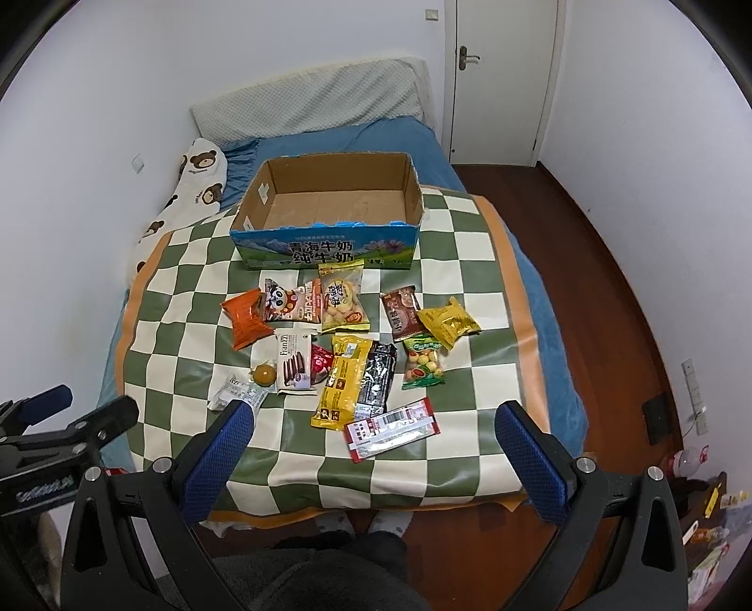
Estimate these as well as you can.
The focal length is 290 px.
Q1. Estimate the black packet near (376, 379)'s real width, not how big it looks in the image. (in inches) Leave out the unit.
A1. 1.8

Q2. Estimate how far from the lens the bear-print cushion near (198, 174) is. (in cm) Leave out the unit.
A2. 120.6

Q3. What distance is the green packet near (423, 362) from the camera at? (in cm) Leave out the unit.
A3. 45.3

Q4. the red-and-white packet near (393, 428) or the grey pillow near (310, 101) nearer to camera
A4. red-and-white packet

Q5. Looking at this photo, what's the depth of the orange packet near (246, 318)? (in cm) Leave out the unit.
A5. 46.7

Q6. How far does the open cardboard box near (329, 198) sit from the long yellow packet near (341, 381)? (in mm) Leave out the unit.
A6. 420

